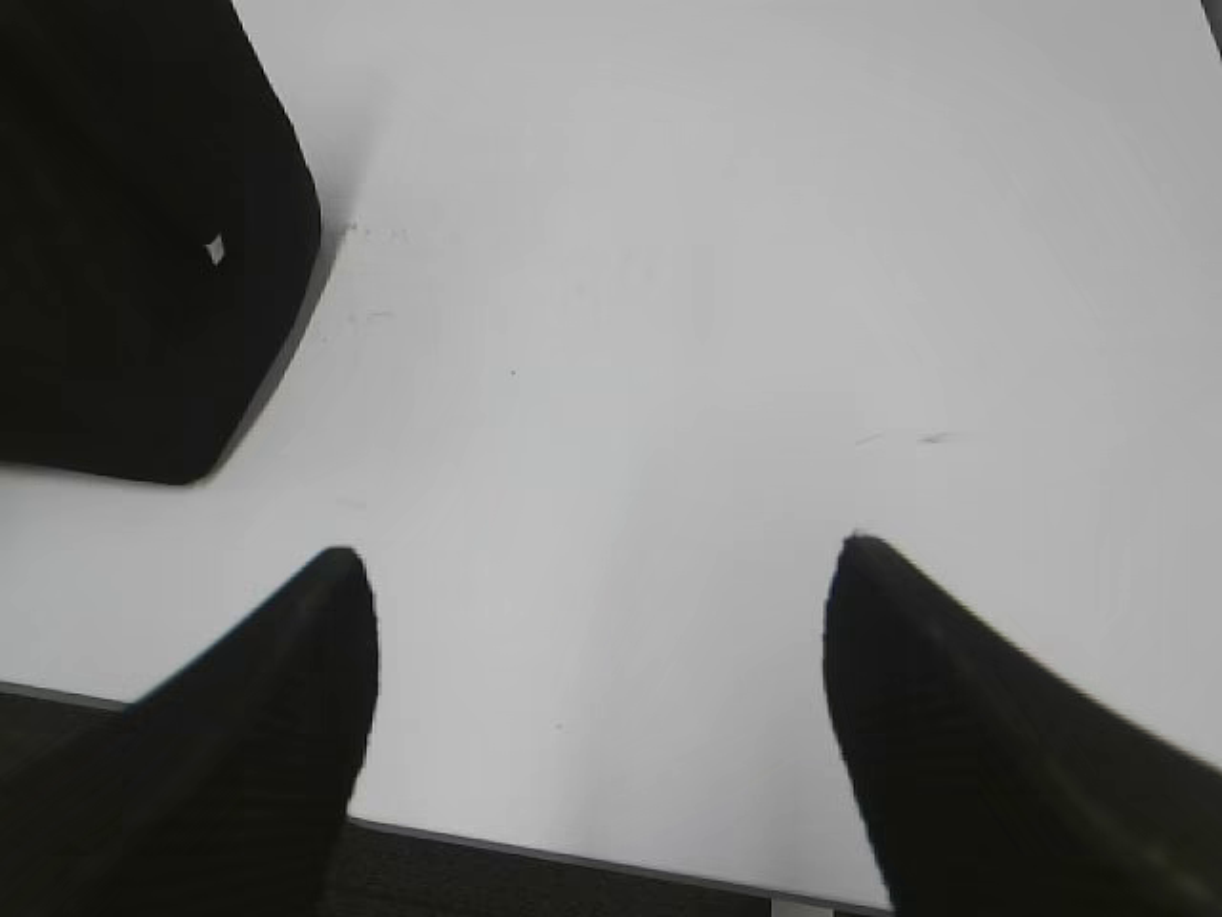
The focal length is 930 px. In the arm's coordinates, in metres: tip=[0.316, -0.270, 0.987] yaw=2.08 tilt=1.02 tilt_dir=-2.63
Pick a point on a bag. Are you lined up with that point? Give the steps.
Bag: pixel (136, 249)
Going straight down, the gripper lands at: (605, 866)
Gap right in the picture ≈ -0.149 m
Gap up in the picture ≈ 0.174 m
Picture right, in the arm's axes = (cos(yaw), sin(yaw)) = (cos(2.08), sin(2.08)) = (-0.487, 0.873)
Picture up, in the arm's axes = (-sin(yaw), cos(yaw)) = (-0.873, -0.487)
Move = gap right * picture right + gap up * picture up = -0.149 * (-0.487, 0.873) + 0.174 * (-0.873, -0.487) = (-0.079, -0.215) m
Target = tip + move = (0.316, -0.270) + (-0.079, -0.215) = (0.237, -0.485) m
Length of the move = sqrt((-0.079)^2 + (-0.215)^2) = 0.229 m
Lined up (within 0.02 m)? 0.229 >= 0.02, so no
